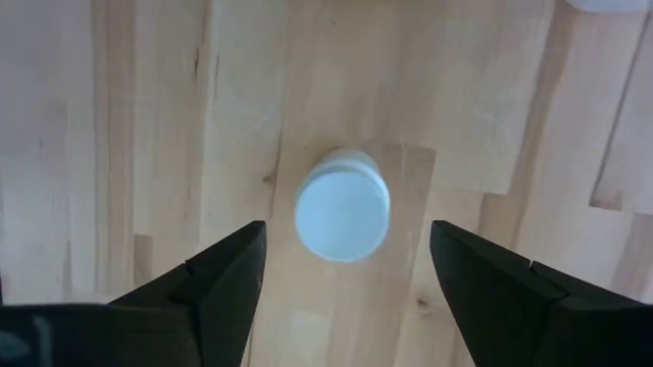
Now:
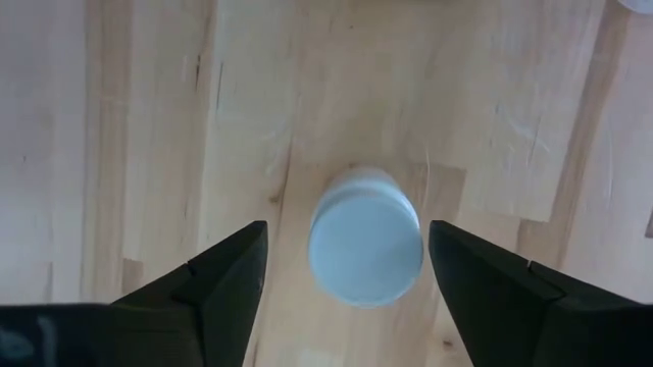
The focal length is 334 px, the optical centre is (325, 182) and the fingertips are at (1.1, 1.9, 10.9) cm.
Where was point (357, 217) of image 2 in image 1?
[335, 190]
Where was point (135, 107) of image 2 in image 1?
[140, 98]
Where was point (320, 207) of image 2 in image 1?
[307, 183]
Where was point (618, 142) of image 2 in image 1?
[567, 124]
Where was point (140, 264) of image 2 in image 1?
[150, 238]
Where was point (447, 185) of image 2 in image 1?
[419, 164]
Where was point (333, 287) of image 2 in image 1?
[316, 247]
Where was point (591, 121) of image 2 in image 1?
[544, 107]
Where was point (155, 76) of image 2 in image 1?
[158, 69]
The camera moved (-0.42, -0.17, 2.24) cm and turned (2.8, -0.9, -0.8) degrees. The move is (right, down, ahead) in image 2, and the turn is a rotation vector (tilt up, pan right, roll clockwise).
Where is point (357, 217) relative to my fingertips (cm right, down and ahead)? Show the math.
Same point in image 1: (335, 190)
Lens distortion: small
With the camera's turn undone = (335, 190) rotated by (-2.8, 0.9, 0.8) degrees = (340, 207)
Disparity in x = 340 - 357 = -17 px
Pixels from centre = 340 - 325 = 15 px
Depth = (focal length * move right - pixels from centre * move ahead) / disparity = (334 * (-0.42) - 15 * 2.24) / (-17) = (-140.28 - 33.6) / (-17) = -173.88 / (-17) = 10.2 cm
Right of the camera = (x - centre x) * depth / focal length = (357 - 325) * 10.2 / 334 = 1.0 cm
Down from the camera = (y - centre y) * depth / focal length = (217 - 182) * 10.2 / 334 = 1.1 cm
From the fingertips = (right, down, depth) - fingertips = (1.0, 1.1, 10.2) - (1.1, 1.9, 10.9) = (-0.1, -0.8, -0.7) cm
Would closing now pinch that exact spot? yes
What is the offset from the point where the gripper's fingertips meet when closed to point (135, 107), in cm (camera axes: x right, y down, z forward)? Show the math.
Same point in image 1: (140, 98)
Lens distortion: small
With the camera's turn undone = (140, 98) rotated by (-2.8, 0.9, 0.8) degrees = (150, 113)
Disparity in x = 150 - 135 = 15 px
Pixels from centre = 150 - 325 = -175 px
Depth = (focal length * move right - pixels from centre * move ahead) / disparity = (334 * (-0.42) - (-175) * 2.24) / 15 = (-140.28 - (-392)) / 15 = 251.72 / 15 = 16.8 cm
Right of the camera = (x - centre x) * depth / focal length = (135 - 325) * 16.8 / 334 = -9.6 cm
Down from the camera = (y - centre y) * depth / focal length = (107 - 182) * 16.8 / 334 = -3.8 cm
From the fingertips = (right, down, depth) - fingertips = (-9.6, -3.8, 16.8) - (1.1, 1.9, 10.9) = (-10.7, -5.7, 5.9) cm
Would closing now pinch that exact spot? no
